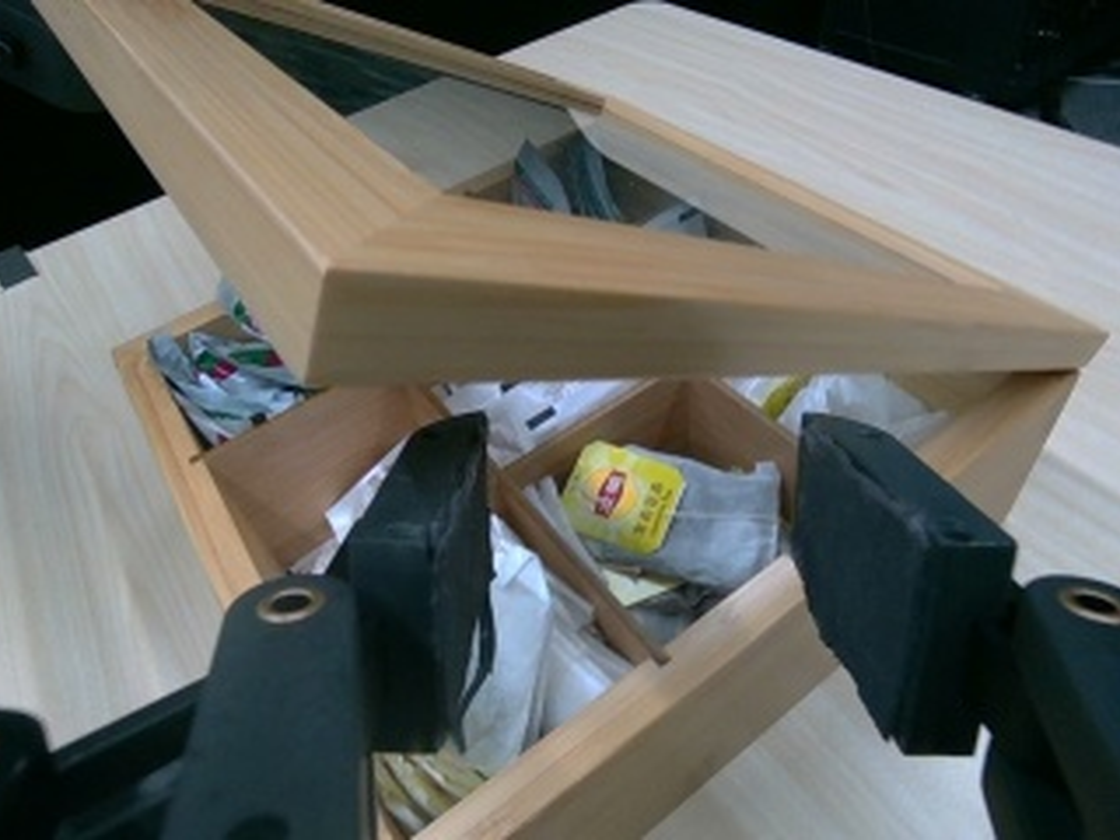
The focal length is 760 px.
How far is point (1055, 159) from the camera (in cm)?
42.3
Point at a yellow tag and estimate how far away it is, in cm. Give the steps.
Pixel: (621, 495)
Edge pixels: (571, 480), (670, 515)
Apparent size = sqrt((670 - 571)**2 + (515 - 480)**2) = 105 px
True size ~ 3.0 cm
Depth = focal length * true size / apparent size = 760 * 3.0 / 105 = 21.7 cm
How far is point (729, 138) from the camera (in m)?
0.477
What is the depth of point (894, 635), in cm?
7.1
